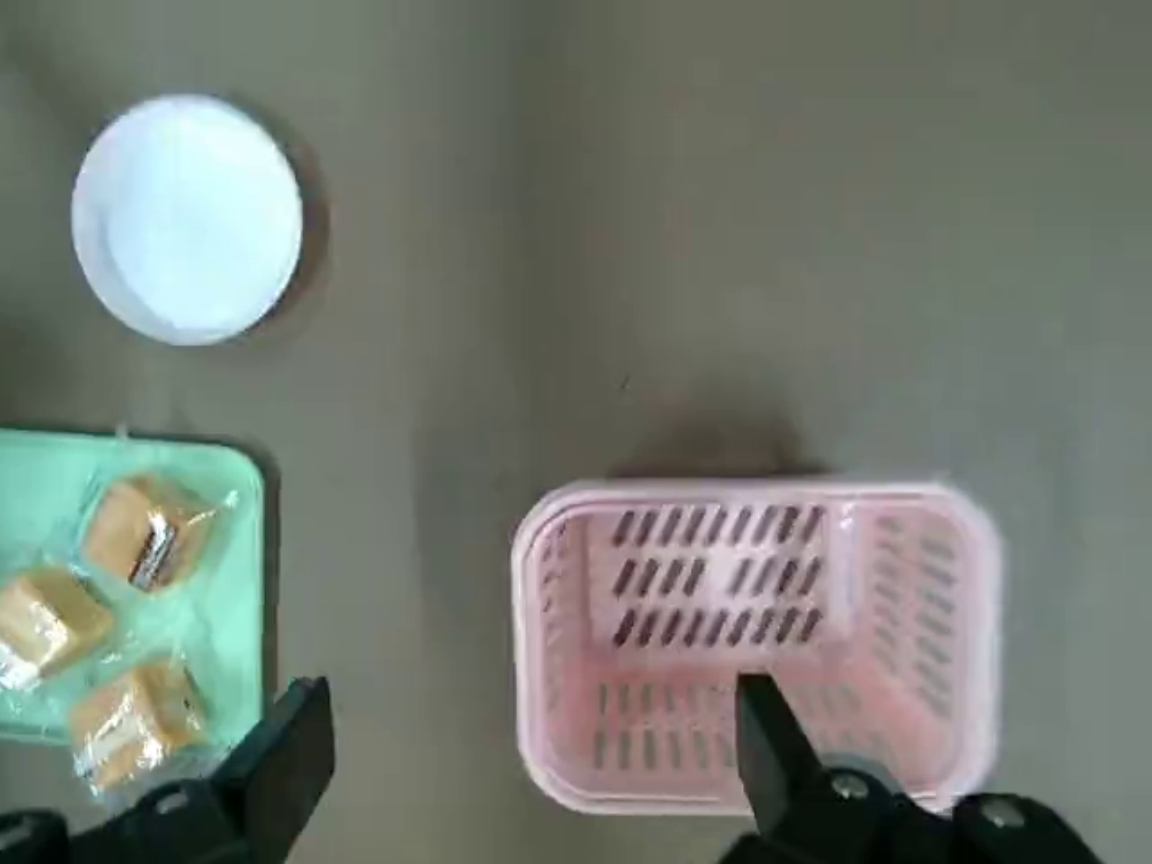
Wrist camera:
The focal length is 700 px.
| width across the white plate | 18.4 centimetres. |
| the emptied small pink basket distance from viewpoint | 55.2 centimetres. |
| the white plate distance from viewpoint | 54.5 centimetres. |
